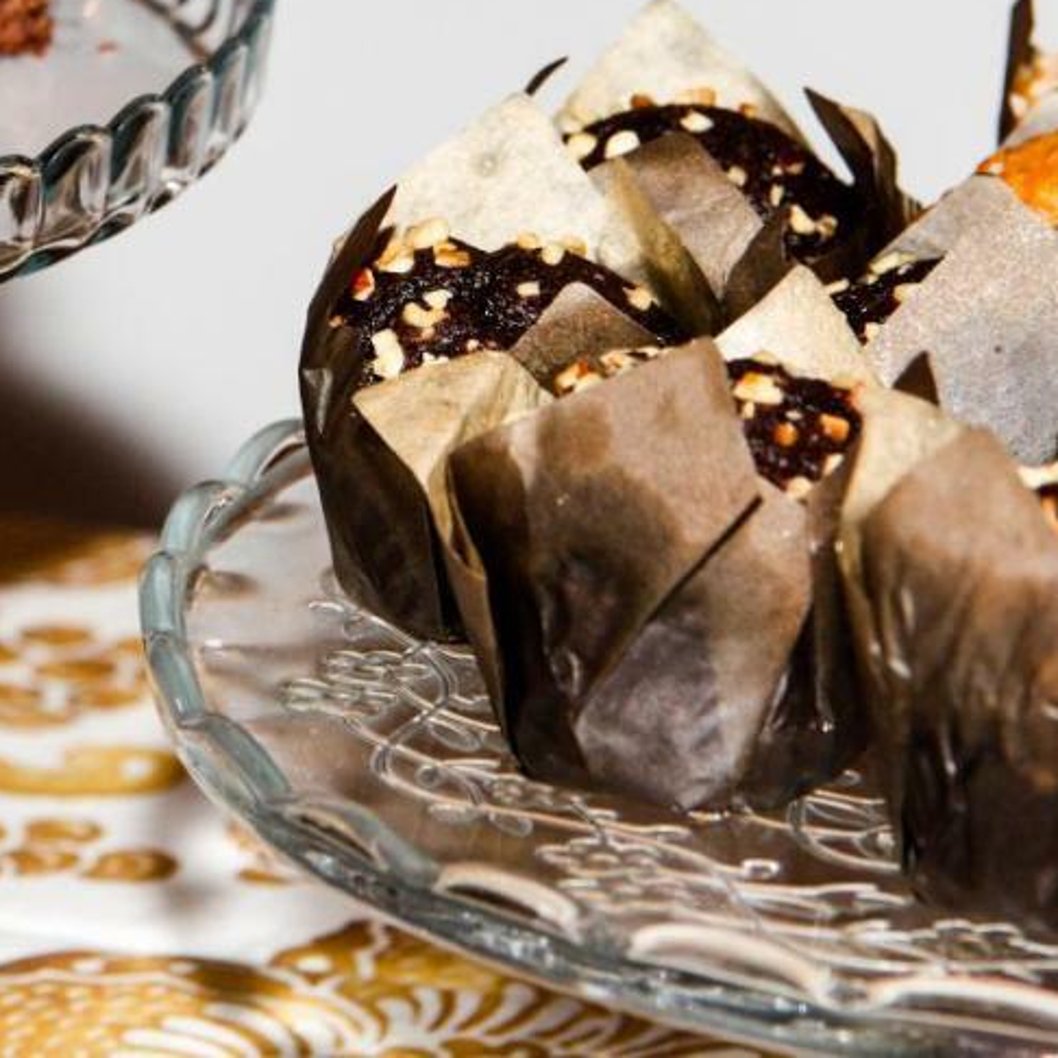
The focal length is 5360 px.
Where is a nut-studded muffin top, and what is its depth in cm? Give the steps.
Location: (469, 297)
Opposite edges: (336, 305), (647, 290)
Size in the image = sqrt((647 - 336)**2 + (305 - 290)**2) = 311 px
Physical size ~ 3.8 cm
Distance = focal length * physical size / size in the image = 5360 * 3.8 / 311 = 65.5 cm
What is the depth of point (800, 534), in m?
0.60
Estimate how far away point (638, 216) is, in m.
0.67
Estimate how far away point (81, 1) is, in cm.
83.1
